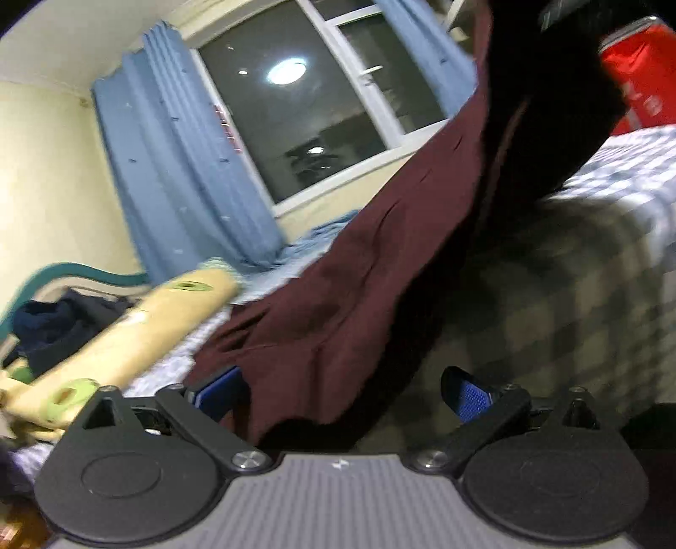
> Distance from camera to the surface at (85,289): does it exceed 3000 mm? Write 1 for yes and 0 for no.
0
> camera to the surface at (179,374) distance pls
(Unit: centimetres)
37.4 cm
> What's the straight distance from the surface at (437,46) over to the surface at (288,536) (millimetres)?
1794 mm
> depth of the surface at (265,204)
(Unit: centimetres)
155.9 cm
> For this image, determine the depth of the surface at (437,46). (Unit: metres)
1.176 m
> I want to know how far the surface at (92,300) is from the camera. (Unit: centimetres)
72.4 cm
